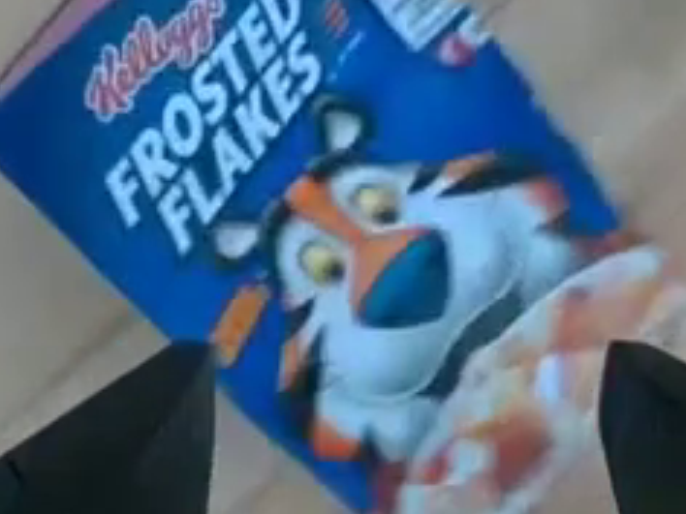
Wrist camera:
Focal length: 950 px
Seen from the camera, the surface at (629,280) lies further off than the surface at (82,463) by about 90 millimeters.
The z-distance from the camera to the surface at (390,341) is 159 millimeters.
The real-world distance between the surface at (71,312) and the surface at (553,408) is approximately 102 millimeters.
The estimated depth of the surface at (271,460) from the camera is 208 millimeters.
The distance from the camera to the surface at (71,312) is 200 millimeters.
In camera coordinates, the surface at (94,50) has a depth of 147 millimeters.
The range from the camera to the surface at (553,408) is 165 millimeters.
